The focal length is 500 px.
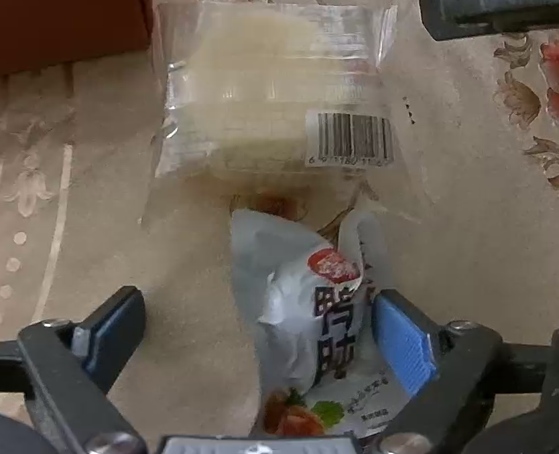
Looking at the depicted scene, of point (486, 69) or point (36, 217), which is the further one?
point (486, 69)

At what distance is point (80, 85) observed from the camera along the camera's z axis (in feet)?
0.591

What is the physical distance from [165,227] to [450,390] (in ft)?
0.374

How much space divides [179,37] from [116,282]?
82 mm

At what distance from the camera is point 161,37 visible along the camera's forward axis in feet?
0.620

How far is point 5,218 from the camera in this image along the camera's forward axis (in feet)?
0.531

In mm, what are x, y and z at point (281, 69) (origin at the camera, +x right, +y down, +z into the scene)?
(1, -46, 140)

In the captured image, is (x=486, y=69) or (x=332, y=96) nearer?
(x=332, y=96)

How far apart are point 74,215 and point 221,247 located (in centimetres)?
5.3

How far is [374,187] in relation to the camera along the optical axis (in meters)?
0.177

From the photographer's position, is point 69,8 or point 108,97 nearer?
point 69,8

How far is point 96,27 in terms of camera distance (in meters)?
0.166

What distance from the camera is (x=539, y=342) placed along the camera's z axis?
16.4 centimetres

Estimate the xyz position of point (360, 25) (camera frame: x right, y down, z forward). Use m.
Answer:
(0.027, -0.064, 0.150)

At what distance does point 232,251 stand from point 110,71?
97mm

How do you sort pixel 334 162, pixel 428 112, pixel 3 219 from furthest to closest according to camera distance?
1. pixel 428 112
2. pixel 3 219
3. pixel 334 162

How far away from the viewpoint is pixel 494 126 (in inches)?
7.44

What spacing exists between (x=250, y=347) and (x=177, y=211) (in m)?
0.052

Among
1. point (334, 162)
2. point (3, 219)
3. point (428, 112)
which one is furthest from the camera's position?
point (428, 112)

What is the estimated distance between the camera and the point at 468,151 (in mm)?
184

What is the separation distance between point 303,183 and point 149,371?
0.082 m

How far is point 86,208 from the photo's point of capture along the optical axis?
0.166 meters

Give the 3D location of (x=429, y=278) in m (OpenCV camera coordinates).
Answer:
(0.053, 0.018, 0.169)
